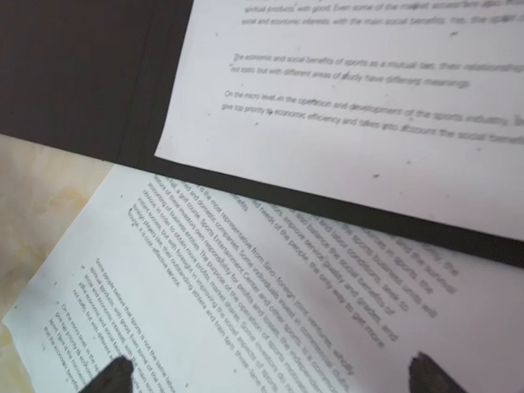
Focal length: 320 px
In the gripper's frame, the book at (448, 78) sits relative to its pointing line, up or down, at 69 millimetres up.
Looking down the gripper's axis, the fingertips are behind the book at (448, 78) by 70 millimetres.
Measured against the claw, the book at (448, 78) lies right.
